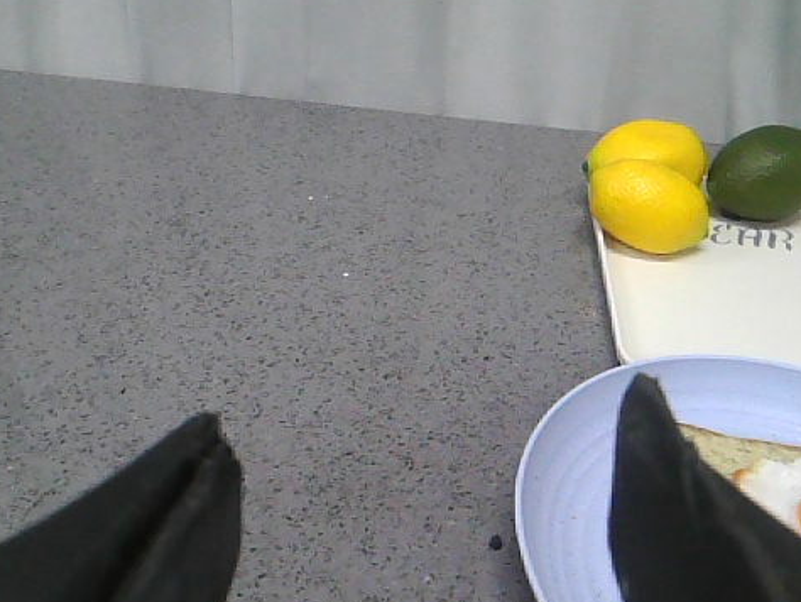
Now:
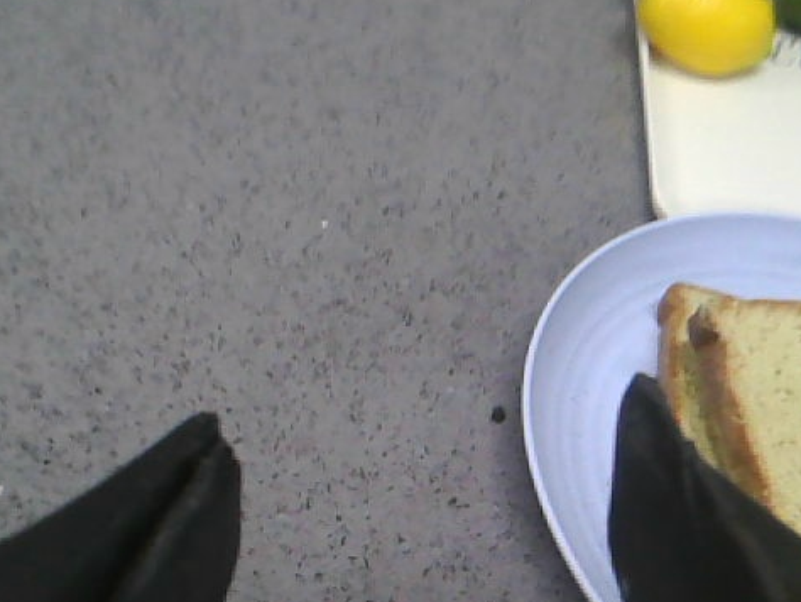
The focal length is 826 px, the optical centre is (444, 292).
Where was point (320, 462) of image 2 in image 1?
[336, 591]
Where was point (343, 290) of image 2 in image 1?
[352, 443]
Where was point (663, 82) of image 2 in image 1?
[619, 260]
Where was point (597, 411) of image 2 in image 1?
[584, 534]
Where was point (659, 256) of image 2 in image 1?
hidden
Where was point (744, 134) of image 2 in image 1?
[693, 299]
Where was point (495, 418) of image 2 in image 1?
[493, 546]
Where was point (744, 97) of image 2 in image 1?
[691, 270]
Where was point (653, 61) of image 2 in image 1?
[608, 245]
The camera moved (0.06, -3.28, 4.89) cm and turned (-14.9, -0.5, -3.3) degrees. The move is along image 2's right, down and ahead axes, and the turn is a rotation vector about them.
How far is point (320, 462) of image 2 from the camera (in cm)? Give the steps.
In image 1: (336, 591)
Lens distortion: small
Corrected for the turn = (336, 591) rotated by (14.9, 0.5, 3.3) degrees = (339, 358)
Parallax in y = 358 - 462 = -104 px
Pixels from centre = 358 - 292 = 66 px
Depth = (focal length * move down - pixels from centre * move ahead) / parallax = (826 * (-3.28) - 66 * 4.89) / (-104) = (-2709.28 - 322.74) / (-104) = -3032.02 / (-104) = 29.2 cm
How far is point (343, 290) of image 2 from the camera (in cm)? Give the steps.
In image 1: (352, 443)
Lens distortion: small
Corrected for the turn = (352, 443) rotated by (14.9, 0.5, 3.3) degrees = (358, 221)
Parallax in y = 221 - 290 = -69 px
Pixels from centre = 221 - 292 = -71 px
Depth = (focal length * move down - pixels from centre * move ahead) / parallax = (826 * (-3.28) - (-71) * 4.89) / (-69) = (-2709.28 - (-347.19)) / (-69) = -2362.09 / (-69) = 34.2 cm
